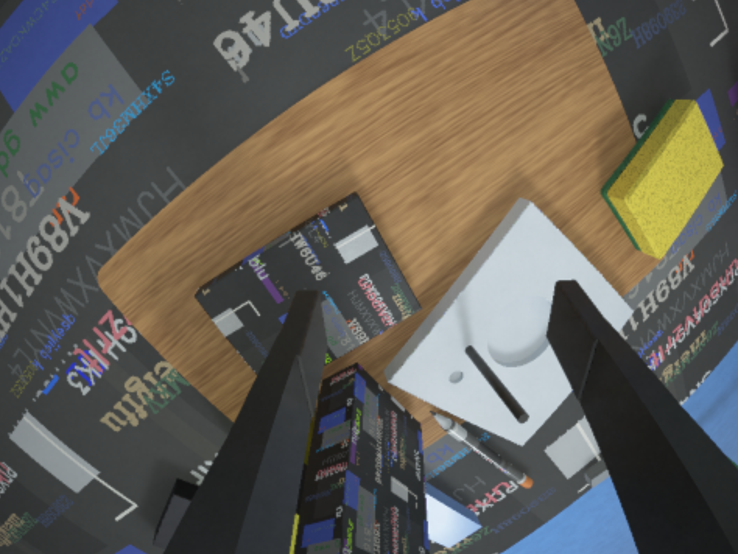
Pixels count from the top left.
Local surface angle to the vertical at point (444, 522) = 90 deg
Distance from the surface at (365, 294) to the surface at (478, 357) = 7 cm
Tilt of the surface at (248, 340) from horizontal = 0 deg
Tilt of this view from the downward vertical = 23 deg
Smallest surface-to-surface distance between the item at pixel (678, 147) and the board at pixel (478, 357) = 3 cm
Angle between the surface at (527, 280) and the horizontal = 0 deg
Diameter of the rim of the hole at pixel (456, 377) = 1 cm
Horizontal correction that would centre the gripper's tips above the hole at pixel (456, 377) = 10 cm
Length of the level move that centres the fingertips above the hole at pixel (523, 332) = 11 cm
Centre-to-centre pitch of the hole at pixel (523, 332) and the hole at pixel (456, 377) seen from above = 5 cm
